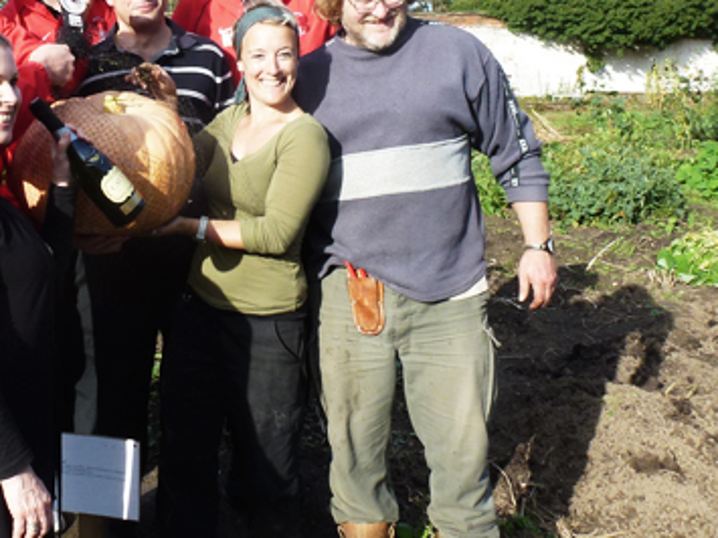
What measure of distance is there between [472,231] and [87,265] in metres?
1.18

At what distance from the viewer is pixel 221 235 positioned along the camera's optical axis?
268 centimetres

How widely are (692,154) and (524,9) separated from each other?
14732mm

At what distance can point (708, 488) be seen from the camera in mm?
4106

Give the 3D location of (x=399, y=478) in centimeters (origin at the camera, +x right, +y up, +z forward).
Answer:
(15, -83, 396)

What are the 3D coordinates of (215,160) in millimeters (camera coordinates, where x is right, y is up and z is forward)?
(-417, 314, 2808)

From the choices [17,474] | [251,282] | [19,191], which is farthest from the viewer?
[251,282]

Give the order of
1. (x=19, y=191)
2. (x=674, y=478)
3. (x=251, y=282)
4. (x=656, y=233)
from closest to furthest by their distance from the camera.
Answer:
(x=19, y=191), (x=251, y=282), (x=674, y=478), (x=656, y=233)

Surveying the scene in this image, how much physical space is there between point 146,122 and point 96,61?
1.66ft

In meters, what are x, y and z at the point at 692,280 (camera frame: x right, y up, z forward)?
(2.12, -0.07, 6.64)

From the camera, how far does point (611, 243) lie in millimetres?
7247

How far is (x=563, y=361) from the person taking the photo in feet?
16.7

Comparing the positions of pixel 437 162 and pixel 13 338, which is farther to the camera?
pixel 437 162

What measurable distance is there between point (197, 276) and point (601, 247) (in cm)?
526

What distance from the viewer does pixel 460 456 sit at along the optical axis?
289cm

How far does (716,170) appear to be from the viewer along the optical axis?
9911 mm

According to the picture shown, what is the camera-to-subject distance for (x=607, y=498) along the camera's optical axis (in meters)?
3.99

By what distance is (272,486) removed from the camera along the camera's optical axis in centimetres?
282

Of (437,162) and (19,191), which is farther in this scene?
(437,162)

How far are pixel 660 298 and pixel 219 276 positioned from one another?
4212 mm

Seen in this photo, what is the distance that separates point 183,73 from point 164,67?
61 millimetres

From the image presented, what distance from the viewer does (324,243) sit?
9.72ft

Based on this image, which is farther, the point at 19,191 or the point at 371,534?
the point at 371,534
